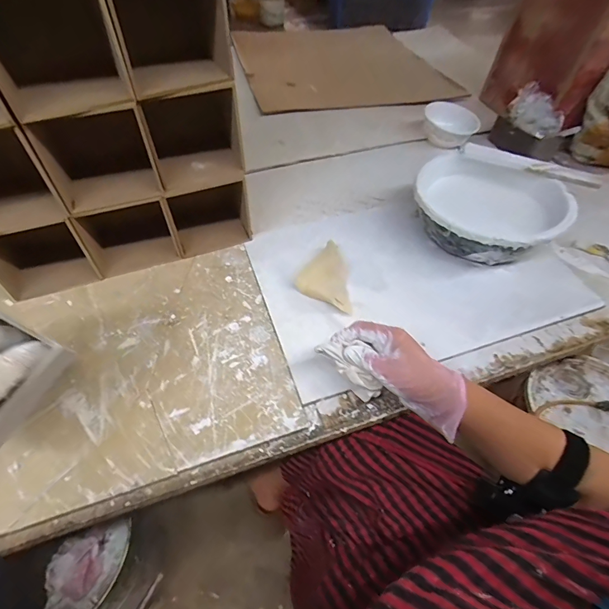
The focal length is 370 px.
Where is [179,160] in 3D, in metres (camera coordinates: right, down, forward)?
(-0.175, -0.201, 0.519)

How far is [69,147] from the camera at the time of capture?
456 millimetres

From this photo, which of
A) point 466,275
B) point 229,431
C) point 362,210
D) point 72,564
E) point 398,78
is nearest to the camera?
point 229,431

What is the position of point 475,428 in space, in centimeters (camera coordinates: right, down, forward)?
(17.0, 12.3, 36.9)

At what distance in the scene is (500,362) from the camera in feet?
1.540

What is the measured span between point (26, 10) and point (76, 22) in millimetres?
44

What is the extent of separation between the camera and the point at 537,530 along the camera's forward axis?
0.266m

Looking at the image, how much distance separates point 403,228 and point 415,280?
0.111m

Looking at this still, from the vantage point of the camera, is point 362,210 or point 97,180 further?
point 362,210

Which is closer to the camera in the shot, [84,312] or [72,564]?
[84,312]

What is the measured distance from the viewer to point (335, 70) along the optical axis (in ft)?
4.017

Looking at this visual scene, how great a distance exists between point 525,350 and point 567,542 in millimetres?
280

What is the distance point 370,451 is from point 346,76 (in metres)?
1.181

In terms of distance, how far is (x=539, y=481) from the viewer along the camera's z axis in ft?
1.125

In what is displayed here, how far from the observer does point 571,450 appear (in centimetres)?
34.2

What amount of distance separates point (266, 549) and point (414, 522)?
623 mm

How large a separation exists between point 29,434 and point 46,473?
52 millimetres

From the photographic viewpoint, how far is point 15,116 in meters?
0.356

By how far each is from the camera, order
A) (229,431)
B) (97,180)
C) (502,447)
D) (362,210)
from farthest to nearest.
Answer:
1. (362,210)
2. (97,180)
3. (229,431)
4. (502,447)

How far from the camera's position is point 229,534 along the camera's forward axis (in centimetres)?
92.5

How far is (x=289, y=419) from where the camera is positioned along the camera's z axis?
0.412 m

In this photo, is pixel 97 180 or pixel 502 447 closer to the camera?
pixel 502 447

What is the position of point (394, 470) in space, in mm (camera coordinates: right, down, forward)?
(109, 201, 449)
